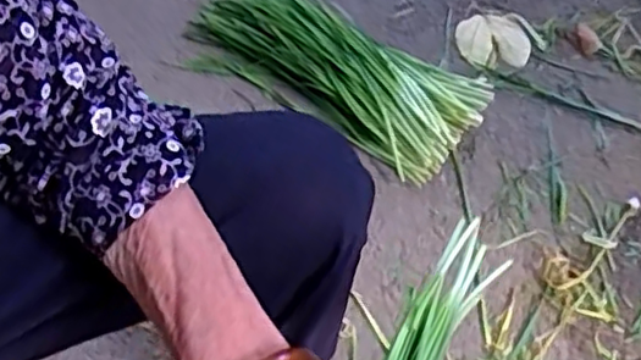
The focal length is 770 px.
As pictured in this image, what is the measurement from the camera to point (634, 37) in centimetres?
107.7

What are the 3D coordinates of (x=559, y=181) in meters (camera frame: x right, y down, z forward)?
(0.292, 0.001, 0.934)

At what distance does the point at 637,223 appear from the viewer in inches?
35.43

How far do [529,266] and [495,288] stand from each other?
4.7 centimetres

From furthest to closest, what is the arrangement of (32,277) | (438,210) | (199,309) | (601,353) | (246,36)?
(246,36) → (438,210) → (601,353) → (32,277) → (199,309)

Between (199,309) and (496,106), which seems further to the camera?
(496,106)

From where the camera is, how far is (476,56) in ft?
3.504

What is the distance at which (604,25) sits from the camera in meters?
1.090

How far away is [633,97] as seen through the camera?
102.3 cm

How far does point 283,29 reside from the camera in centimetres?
103.8

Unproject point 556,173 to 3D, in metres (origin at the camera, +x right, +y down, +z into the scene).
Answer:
(0.290, -0.008, 0.942)

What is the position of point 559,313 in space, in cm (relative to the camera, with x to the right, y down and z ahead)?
(26.0, 14.5, 83.6)

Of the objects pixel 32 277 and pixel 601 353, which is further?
pixel 601 353

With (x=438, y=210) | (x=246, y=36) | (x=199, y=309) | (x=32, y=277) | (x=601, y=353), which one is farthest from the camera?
(x=246, y=36)

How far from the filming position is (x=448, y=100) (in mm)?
951

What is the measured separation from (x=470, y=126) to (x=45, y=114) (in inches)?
26.54

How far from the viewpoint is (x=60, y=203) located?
1.195 feet

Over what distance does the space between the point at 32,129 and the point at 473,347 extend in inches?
22.41

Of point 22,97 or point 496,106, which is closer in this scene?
point 22,97

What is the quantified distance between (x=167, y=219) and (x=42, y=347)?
136 mm

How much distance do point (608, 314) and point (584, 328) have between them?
34mm

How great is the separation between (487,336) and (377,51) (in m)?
0.392

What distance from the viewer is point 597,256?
34.16 inches
